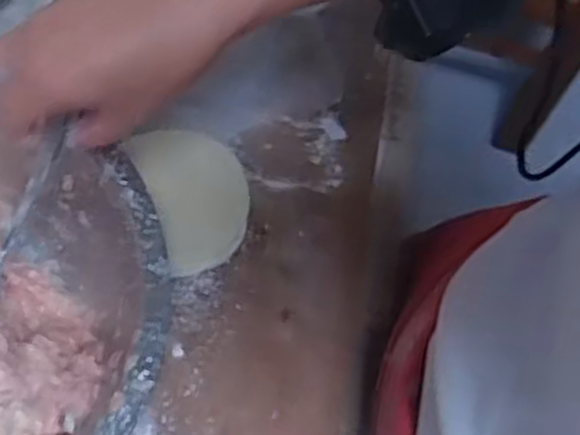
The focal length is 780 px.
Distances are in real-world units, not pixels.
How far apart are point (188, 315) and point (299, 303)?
74 mm

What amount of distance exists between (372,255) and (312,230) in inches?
2.42

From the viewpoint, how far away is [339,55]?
0.600 meters

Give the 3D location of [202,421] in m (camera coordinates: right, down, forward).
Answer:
(-0.055, 0.125, 0.482)

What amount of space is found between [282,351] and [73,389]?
14.1cm

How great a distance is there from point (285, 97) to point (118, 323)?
22.7 cm

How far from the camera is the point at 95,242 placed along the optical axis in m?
0.463

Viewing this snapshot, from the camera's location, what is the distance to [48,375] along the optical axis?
17.12 inches

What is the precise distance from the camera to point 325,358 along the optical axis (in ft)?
1.729

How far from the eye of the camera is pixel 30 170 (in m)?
0.486

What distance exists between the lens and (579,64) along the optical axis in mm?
653

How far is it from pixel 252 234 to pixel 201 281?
48 mm

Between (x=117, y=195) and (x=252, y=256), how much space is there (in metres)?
0.133

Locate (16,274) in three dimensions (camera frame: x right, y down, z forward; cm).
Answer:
(-17.2, 3.7, 47.3)

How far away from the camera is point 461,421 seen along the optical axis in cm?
36.7

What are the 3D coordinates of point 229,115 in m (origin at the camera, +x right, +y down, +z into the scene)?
(-0.045, -0.073, 0.569)

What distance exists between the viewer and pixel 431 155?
663 mm

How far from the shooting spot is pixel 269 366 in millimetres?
505
